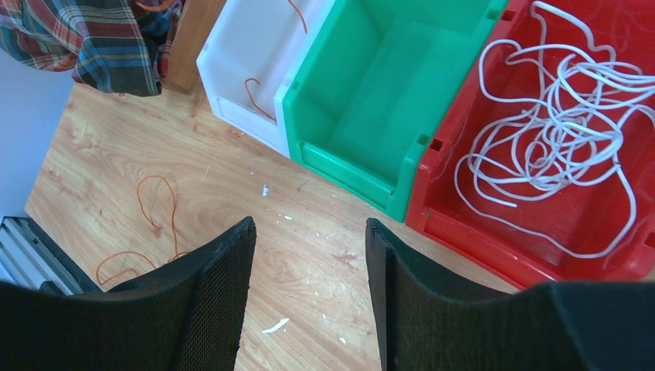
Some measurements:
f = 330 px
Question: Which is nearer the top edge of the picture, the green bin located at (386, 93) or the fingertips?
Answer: The green bin located at (386, 93)

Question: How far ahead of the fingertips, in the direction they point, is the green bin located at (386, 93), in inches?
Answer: 7.3in

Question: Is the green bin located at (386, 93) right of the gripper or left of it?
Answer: Right

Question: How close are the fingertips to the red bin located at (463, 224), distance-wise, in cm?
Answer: 12.4cm

